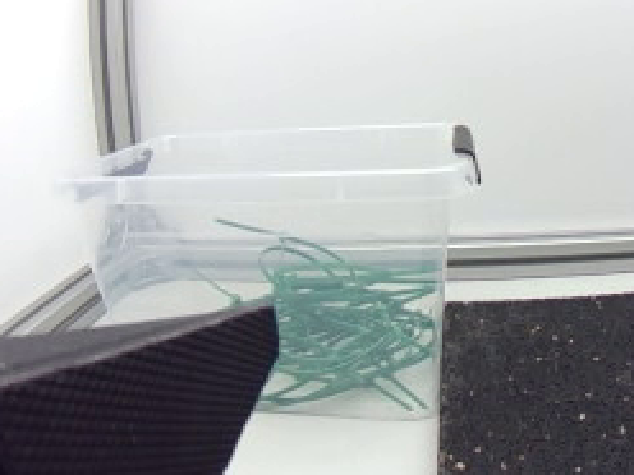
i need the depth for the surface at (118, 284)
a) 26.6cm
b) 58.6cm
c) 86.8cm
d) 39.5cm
d
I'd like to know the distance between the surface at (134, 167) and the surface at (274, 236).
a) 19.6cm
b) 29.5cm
a
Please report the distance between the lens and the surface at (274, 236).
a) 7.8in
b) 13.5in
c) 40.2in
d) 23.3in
b
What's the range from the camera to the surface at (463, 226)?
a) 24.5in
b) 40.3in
a
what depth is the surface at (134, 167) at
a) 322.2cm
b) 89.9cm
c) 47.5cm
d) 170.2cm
c
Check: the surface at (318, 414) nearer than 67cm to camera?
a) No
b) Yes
b
